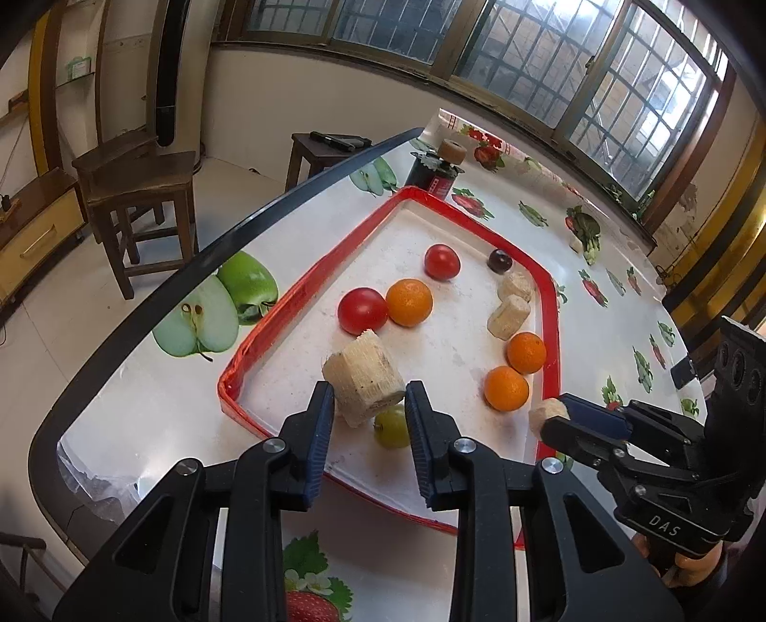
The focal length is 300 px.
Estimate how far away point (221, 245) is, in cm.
20.1
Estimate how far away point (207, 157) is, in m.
1.650
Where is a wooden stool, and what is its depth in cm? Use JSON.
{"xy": [150, 180], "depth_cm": 66.5}
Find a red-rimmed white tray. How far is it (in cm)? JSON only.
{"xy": [275, 368], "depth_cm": 17.0}
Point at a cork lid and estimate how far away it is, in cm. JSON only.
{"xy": [450, 152], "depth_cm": 30.5}
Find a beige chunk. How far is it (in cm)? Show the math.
Location: (365, 381)
Edges: (343, 349), (379, 411)
Size in the image = √((379 − 343)² + (411 − 349)²) = 72 px
Actual size ≈ 2.9 cm
Distance from the camera = focal length × actual size / size in the image = 300 × 2.9 / 72 = 12.1 cm
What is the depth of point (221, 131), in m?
1.481
